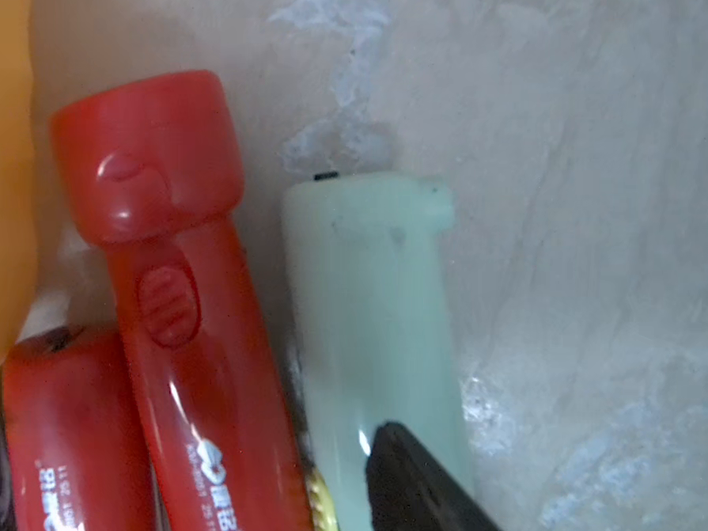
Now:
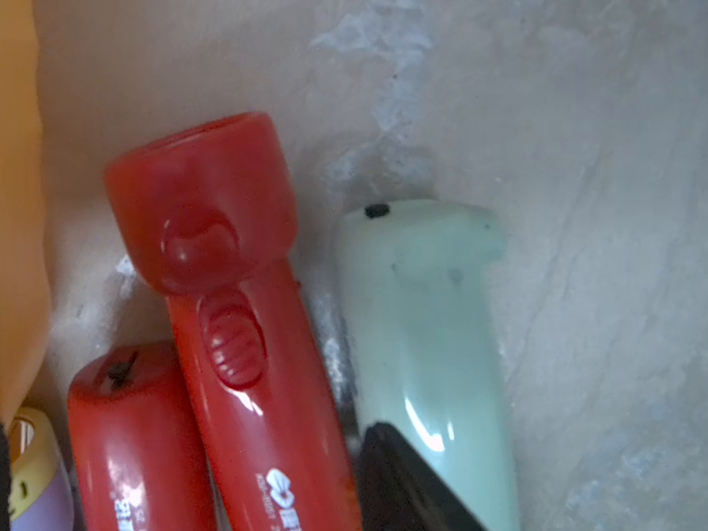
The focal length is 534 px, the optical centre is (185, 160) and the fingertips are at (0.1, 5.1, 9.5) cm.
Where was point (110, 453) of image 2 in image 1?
[39, 417]
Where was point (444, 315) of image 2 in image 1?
[386, 278]
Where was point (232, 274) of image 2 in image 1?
[168, 226]
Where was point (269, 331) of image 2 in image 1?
[206, 291]
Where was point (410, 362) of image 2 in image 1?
[349, 329]
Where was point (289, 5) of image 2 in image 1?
out of view
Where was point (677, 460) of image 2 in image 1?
[661, 474]
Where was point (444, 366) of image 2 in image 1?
[387, 336]
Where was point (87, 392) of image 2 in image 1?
[23, 354]
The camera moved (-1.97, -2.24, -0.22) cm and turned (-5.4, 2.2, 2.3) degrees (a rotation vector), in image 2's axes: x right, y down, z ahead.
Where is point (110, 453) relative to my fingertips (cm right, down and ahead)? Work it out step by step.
Same point in image 1: (39, 417)
Lens distortion: small
Without the rotation = (39, 417) rotated by (5.4, -2.2, -2.3) degrees = (32, 366)
Parallax in y = 366 - 453 = -87 px
Pixels from centre = 366 - 160 = 206 px
Depth = (focal length * move down - pixels from centre * move ahead) / parallax = (534 * (-2.24) - 206 * (-0.22)) / (-87) = (-1196.16 - (-45.32)) / (-87) = -1150.84 / (-87) = 13.2 cm
Right of the camera ≈ -1.9 cm
Down from the camera ≈ 6.8 cm
From the fingertips = (right, down, depth) - fingertips = (-1.9, 6.8, 13.2) - (0.1, 5.1, 9.5) = (-2.0, 1.7, 3.7) cm
Between the fingers? no
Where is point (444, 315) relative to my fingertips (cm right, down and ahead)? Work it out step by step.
Same point in image 1: (386, 278)
Lens distortion: small
Without the rotation = (386, 278) rotated by (5.4, -2.2, -2.3) degrees = (363, 217)
Parallax in y = 217 - 315 = -98 px
Pixels from centre = 217 - 160 = 57 px
Depth = (focal length * move down - pixels from centre * move ahead) / parallax = (534 * (-2.24) - 57 * (-0.22)) / (-98) = (-1196.16 - (-12.54)) / (-98) = -1183.62 / (-98) = 12.1 cm
Right of the camera ≈ 5.9 cm
Down from the camera ≈ 3.3 cm
From the fingertips = (right, down, depth) - fingertips = (5.9, 3.3, 12.1) - (0.1, 5.1, 9.5) = (5.8, -1.8, 2.6) cm
Between the fingers? no
